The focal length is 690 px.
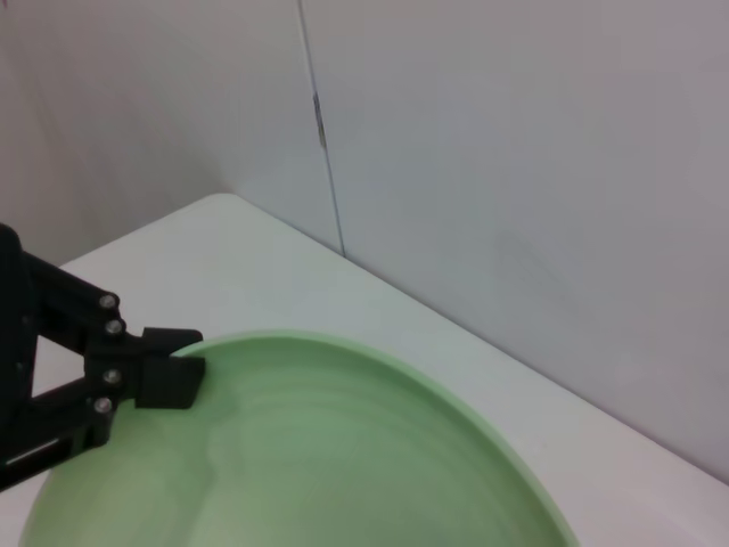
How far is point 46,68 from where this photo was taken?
108.9 centimetres

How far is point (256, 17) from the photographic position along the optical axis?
0.57 m

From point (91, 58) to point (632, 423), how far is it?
79.7 cm

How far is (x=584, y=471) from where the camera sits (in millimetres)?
439

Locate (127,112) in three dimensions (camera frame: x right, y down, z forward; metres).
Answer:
(-0.320, -0.213, 0.909)

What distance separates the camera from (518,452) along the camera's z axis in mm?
456

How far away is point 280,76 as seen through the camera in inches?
23.16

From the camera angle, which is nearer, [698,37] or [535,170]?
[698,37]

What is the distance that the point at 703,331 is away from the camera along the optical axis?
1.259ft

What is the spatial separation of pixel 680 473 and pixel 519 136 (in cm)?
23.1

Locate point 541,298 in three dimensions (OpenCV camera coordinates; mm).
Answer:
(116, 16, 474)

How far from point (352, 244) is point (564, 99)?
0.976 ft

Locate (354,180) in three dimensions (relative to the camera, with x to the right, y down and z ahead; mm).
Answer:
(-15, -80, 582)

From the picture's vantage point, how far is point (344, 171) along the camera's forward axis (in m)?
0.59

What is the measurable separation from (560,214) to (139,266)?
433 millimetres

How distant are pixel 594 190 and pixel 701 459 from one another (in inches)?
7.35

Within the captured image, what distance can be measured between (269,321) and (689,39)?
39.1 centimetres

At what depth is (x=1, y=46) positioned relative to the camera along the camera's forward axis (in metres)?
1.04

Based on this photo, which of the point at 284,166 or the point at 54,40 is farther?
the point at 54,40

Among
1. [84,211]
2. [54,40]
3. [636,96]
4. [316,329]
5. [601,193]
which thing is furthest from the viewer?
[84,211]

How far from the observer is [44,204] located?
1174mm

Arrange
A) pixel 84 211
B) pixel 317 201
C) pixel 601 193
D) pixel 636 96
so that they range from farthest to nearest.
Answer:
pixel 84 211 > pixel 317 201 > pixel 601 193 > pixel 636 96

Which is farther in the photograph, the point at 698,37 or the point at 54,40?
the point at 54,40
